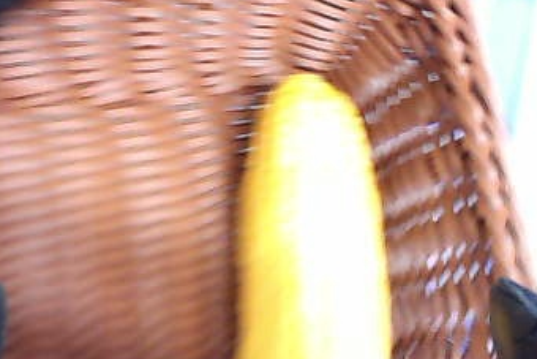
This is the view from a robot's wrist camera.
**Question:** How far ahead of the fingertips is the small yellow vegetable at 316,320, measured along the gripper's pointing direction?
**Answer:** Close to 0.096 m.

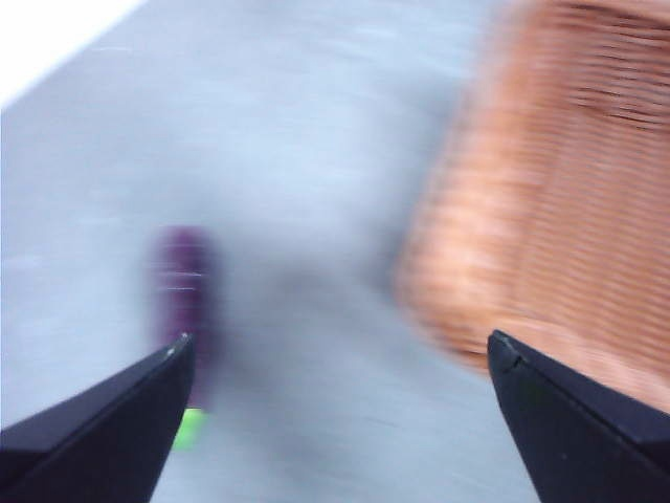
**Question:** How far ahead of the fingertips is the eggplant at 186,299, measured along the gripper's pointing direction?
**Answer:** Close to 0.207 m.

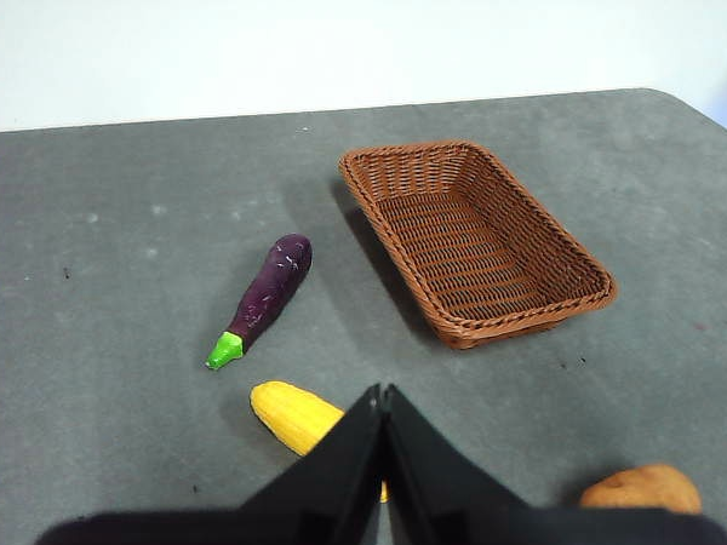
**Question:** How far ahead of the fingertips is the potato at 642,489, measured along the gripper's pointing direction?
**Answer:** Close to 0.208 m.

